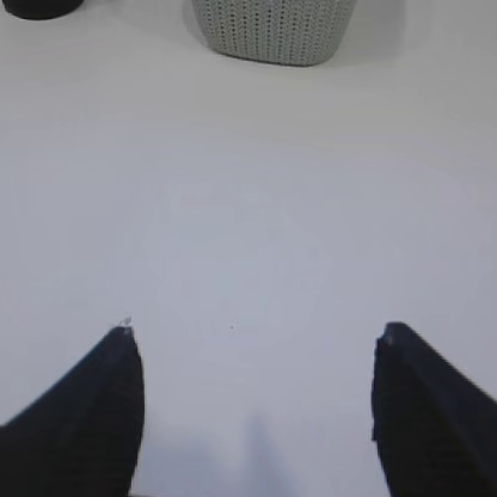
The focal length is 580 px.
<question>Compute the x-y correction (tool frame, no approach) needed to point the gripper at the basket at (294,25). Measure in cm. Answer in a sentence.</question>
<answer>Correction is 4.1cm to the right and 1.7cm up.</answer>
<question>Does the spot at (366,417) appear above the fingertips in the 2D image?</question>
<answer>No.</answer>
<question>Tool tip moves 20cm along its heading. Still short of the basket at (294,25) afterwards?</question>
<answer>Yes.</answer>
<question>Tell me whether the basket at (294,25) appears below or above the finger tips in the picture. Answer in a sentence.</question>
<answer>In the picture, the basket at (294,25) is above the finger tips.</answer>
